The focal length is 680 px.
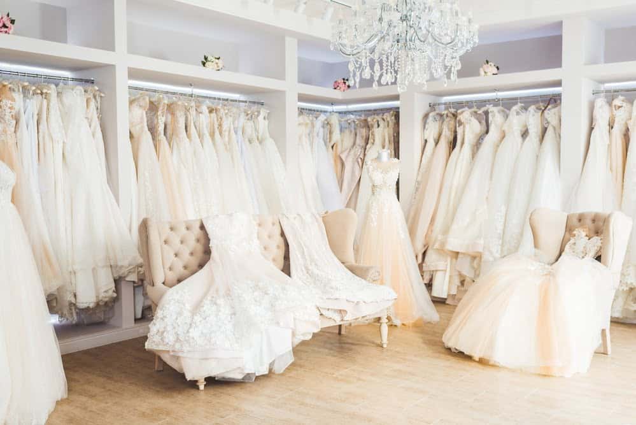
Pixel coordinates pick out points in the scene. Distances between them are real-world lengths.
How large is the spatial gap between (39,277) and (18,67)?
71.5 inches

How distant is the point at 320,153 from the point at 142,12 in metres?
2.37

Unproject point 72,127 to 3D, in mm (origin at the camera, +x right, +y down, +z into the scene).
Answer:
(-1759, -612, 4859)

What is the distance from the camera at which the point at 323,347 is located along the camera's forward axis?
4852mm

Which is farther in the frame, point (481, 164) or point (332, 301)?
point (481, 164)

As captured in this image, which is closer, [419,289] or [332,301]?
[332,301]

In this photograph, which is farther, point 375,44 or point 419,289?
point 419,289

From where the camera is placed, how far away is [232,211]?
19.0 feet

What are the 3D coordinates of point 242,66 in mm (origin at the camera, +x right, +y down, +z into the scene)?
(-770, -1481, 6879)

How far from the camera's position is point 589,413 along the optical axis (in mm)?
3459

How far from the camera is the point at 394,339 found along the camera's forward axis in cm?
504

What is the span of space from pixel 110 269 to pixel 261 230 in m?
1.14

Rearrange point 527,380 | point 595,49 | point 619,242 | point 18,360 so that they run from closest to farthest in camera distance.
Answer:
point 18,360 → point 527,380 → point 619,242 → point 595,49

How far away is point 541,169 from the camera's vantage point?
5.94 m

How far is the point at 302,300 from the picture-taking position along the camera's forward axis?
4.09m

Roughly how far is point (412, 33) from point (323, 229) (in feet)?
5.63

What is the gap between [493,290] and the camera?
14.5ft

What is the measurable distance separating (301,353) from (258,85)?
2.68m

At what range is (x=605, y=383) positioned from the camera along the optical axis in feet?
13.0

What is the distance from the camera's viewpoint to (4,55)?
15.0ft

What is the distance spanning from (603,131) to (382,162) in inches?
73.9

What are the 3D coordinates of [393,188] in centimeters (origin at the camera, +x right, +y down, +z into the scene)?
(63, -20, 572)

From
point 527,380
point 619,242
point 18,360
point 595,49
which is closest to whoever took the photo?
point 18,360
